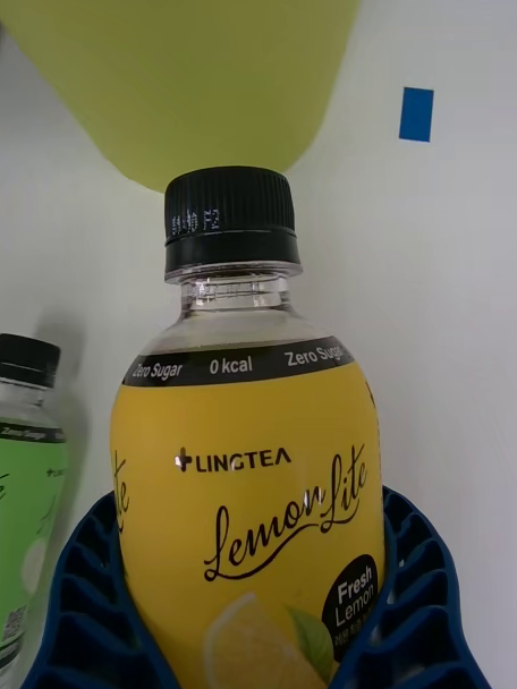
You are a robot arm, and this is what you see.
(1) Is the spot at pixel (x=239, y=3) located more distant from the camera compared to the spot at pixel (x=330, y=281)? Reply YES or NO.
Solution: NO
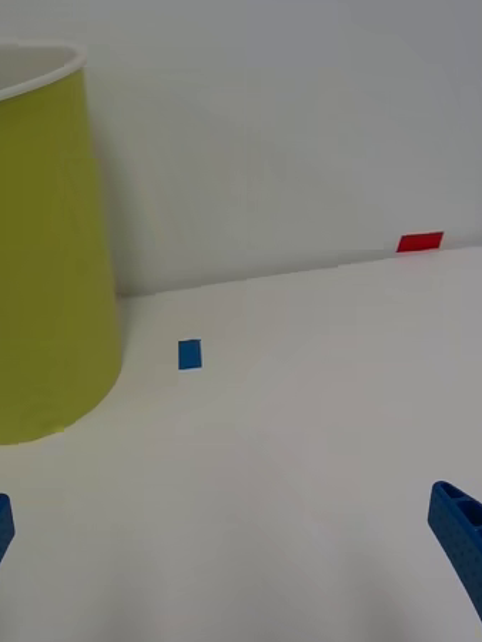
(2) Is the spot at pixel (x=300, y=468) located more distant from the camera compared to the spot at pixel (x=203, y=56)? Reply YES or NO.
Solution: NO
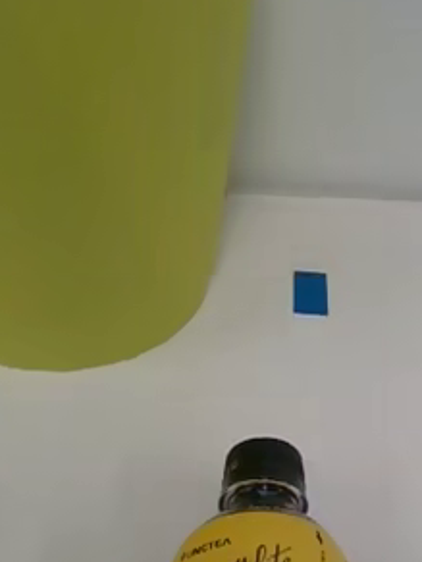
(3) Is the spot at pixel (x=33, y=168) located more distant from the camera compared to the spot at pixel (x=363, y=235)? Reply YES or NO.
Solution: NO
